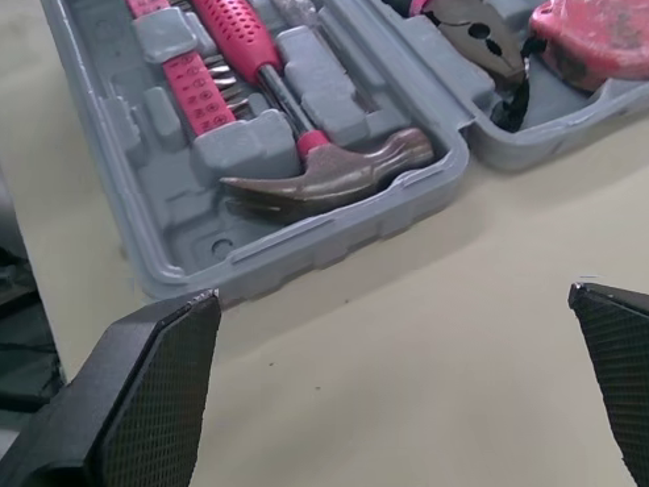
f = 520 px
Query: Between the point at (304, 54) and the point at (198, 420), which is further from where the shot was taken?
Result: point at (304, 54)
Query: Let me know whether the point at (417, 184) is farther from the camera than 5 inches.
Result: yep
Query: in the picture how much farther away the point at (552, 73) is than the point at (378, 296)
Answer in inches. Leave out the unit.
Result: 1.8
Query: Find the distance between the point at (371, 34) and the camera. Answer in inches. Leave out the unit.
Result: 8.6
